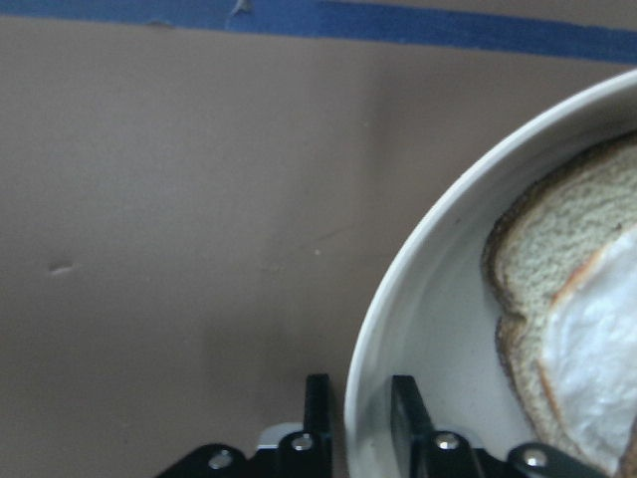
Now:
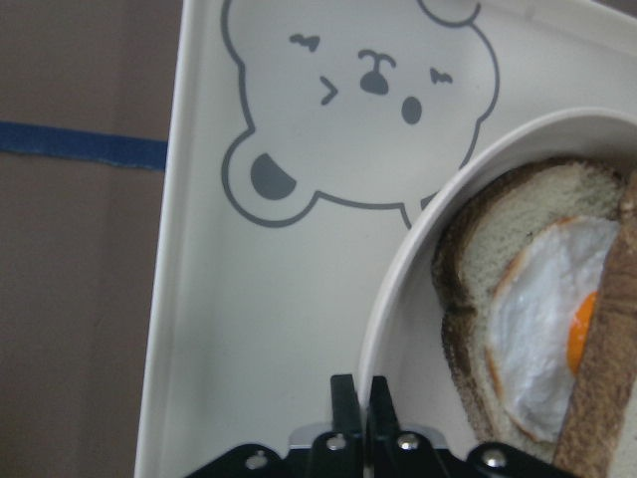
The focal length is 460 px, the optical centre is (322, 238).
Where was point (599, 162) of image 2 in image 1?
out of view
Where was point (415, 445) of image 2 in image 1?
on the gripper
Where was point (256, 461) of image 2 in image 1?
on the gripper
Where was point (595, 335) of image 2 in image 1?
out of view
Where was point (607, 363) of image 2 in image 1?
out of view
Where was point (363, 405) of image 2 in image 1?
on the gripper
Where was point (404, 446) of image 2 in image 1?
on the gripper
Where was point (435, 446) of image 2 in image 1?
on the gripper
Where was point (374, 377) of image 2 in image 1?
on the gripper
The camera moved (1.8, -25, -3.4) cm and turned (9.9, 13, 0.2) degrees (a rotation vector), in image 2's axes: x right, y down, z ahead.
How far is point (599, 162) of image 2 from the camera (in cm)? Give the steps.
Same point in image 1: out of view, so can't triangulate
Depth ≈ 18.1 cm
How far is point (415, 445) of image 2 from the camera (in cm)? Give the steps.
Same point in image 1: it moves with the camera, so can't triangulate
Depth ≈ 11.2 cm
